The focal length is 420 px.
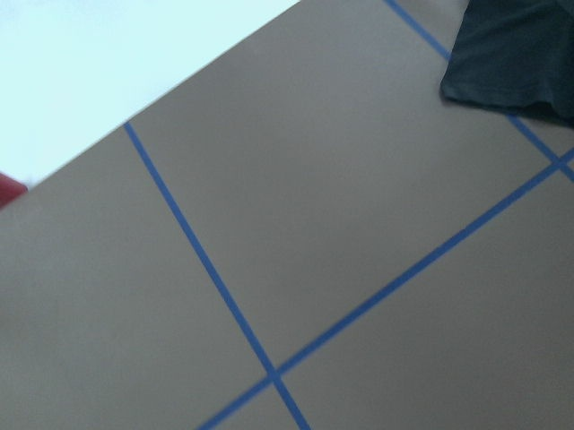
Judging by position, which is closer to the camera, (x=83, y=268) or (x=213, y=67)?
(x=83, y=268)

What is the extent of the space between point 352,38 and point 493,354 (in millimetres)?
434

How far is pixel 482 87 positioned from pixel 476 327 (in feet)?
0.956

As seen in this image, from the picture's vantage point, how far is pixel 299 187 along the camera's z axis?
0.526 meters

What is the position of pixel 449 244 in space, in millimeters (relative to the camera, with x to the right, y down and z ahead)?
(184, 30, 474)

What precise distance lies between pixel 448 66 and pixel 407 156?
0.441 feet

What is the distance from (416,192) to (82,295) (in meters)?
0.438

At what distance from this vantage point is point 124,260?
1.771 feet

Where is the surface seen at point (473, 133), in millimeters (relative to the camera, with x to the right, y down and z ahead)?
(225, -101, 505)

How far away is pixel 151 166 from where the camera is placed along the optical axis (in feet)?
1.884

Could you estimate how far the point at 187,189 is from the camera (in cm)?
55.3

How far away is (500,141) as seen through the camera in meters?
0.495

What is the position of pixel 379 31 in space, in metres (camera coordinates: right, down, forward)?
(0.127, -0.255, 0.572)

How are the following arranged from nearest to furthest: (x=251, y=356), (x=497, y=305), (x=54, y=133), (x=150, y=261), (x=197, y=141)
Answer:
1. (x=497, y=305)
2. (x=251, y=356)
3. (x=150, y=261)
4. (x=197, y=141)
5. (x=54, y=133)

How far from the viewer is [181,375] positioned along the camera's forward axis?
1.612ft

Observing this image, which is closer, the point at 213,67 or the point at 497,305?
the point at 497,305

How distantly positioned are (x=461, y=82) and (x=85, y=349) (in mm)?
576

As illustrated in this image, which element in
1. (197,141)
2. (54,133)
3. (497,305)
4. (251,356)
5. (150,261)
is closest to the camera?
(497,305)

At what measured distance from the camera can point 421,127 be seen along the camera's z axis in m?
0.519

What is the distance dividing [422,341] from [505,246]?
0.139m

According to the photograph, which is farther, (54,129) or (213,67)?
(54,129)

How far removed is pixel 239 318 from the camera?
0.494 meters

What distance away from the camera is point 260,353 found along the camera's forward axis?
478mm
